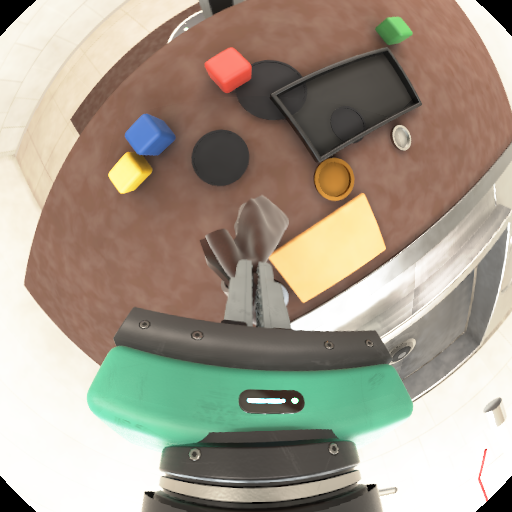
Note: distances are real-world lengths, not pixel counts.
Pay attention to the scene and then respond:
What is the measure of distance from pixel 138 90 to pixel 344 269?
0.534 metres

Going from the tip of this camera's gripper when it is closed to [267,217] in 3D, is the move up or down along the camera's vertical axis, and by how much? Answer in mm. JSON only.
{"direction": "up", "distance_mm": 56}

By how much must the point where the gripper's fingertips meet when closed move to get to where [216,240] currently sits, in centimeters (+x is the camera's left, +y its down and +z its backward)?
(3.1, -2.6, -0.3)

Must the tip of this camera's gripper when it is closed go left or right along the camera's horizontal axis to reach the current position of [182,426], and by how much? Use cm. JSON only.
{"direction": "left", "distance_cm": 1.6}

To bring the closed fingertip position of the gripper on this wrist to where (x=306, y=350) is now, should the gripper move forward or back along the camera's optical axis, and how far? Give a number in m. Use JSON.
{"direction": "back", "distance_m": 0.096}

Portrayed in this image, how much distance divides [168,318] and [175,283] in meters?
0.362

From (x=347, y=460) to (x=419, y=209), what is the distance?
1.610 ft

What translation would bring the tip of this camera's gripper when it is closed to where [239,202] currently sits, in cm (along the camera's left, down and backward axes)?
(2.6, -10.4, -17.4)

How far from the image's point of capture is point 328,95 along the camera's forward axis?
10.01 inches

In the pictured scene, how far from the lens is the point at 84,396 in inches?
30.35

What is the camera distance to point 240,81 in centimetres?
23.0

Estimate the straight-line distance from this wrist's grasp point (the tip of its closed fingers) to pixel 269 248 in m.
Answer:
0.032

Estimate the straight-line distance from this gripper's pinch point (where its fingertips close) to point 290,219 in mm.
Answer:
214

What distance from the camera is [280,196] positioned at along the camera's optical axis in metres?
0.336

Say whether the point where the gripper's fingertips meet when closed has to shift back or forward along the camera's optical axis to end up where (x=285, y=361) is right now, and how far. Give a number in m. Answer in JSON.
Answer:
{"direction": "back", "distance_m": 0.102}

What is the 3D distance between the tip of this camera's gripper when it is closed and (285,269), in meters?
0.228

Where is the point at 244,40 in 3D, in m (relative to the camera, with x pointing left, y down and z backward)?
(0.020, -0.372, -0.208)

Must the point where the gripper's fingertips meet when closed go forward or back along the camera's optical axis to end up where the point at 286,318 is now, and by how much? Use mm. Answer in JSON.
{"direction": "back", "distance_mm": 62}

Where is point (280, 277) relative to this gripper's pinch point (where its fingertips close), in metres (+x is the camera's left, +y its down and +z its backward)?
(-0.051, 0.030, -0.239)

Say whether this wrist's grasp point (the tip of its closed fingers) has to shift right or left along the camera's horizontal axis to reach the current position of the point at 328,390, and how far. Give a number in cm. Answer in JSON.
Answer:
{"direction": "right", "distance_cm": 2.5}
